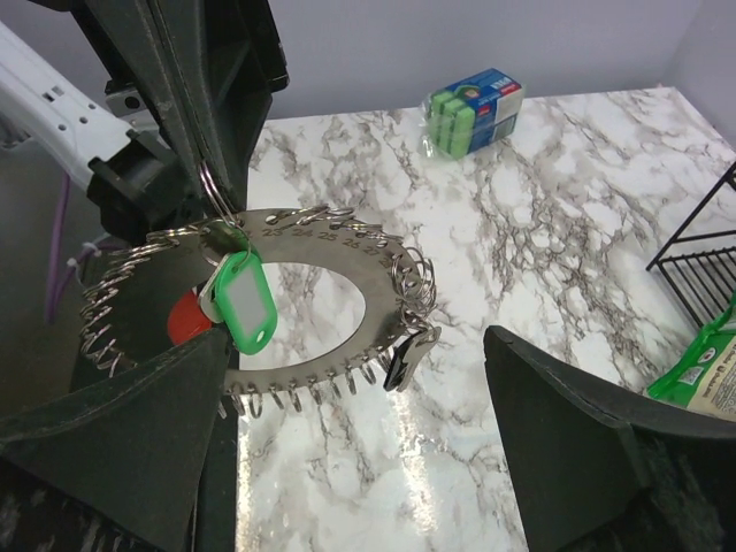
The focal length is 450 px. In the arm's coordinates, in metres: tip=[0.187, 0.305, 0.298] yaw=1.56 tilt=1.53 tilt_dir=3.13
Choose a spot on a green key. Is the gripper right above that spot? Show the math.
Green key: pixel (244, 299)
Where the gripper would land: (354, 510)
Gap right in the image ≈ -0.038 m
Gap up in the image ≈ 0.018 m
Image right, in the arm's axes = (cos(yaw), sin(yaw)) = (cos(1.56), sin(1.56)) = (0.011, 1.000)
Image up, in the arm's axes = (-sin(yaw), cos(yaw)) = (-1.000, 0.011)
Move = gap right · image right + gap up · image up = -0.038 · (0.011, 1.000) + 0.018 · (-1.000, 0.011) = (-0.018, -0.038) m
New position = tip + move = (0.187, 0.305) + (-0.018, -0.038) = (0.169, 0.267) m
Length of the move = √((-0.018)² + (-0.038)²) = 0.042 m
Lined up (within 0.02 m)? 0.042 ≥ 0.02, so no
